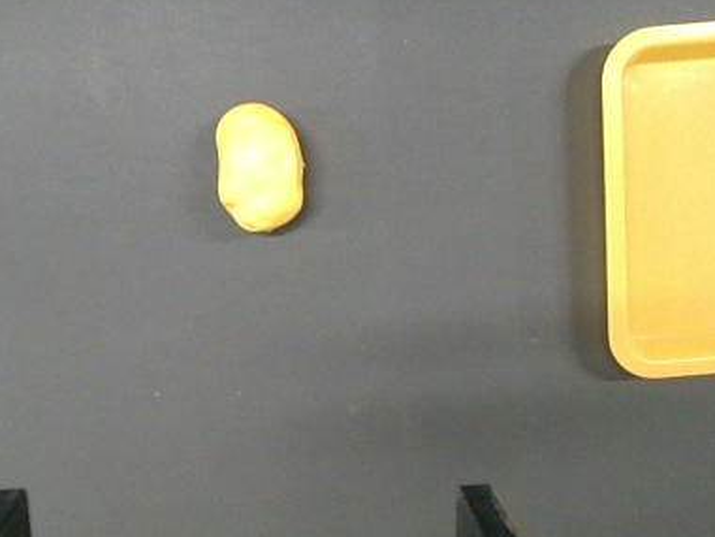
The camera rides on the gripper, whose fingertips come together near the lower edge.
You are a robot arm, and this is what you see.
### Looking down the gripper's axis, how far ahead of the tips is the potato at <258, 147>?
362 millimeters.

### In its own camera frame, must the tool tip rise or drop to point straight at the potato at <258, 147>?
Up.

